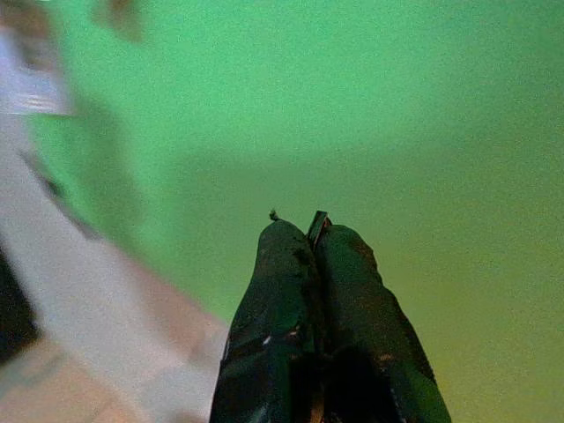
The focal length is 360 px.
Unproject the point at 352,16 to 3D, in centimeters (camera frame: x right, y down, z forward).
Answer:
(2.8, -7.6, 14.3)

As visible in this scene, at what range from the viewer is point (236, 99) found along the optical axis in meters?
0.194

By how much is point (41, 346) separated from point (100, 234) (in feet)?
2.358

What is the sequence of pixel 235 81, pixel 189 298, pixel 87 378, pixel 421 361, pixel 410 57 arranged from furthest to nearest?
pixel 87 378
pixel 189 298
pixel 235 81
pixel 410 57
pixel 421 361

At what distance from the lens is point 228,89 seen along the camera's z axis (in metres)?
0.194

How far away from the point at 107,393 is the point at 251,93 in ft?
2.931

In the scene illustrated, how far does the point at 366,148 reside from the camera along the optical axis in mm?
165

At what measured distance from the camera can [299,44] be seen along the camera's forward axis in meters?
0.160

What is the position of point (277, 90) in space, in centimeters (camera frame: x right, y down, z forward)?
(-0.2, -5.8, 17.8)

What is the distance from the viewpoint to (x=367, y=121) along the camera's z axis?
0.521 feet

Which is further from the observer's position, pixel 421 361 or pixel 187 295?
pixel 187 295

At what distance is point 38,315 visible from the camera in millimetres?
844

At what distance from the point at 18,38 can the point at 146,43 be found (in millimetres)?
118

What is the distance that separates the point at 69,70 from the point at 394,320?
300 millimetres

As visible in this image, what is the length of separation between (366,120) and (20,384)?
1.047 meters

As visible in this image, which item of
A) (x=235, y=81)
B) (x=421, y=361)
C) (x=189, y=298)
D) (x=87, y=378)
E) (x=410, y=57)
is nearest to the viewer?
(x=421, y=361)

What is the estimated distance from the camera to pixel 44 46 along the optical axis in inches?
10.45

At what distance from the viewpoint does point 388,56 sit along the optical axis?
14.2cm

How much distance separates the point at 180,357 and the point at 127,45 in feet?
1.194

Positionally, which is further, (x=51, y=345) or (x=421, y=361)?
(x=51, y=345)

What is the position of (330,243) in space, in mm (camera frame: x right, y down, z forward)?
(12, 9, 85)

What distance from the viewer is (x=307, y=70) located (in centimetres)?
16.4

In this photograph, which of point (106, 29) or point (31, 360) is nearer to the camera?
point (106, 29)
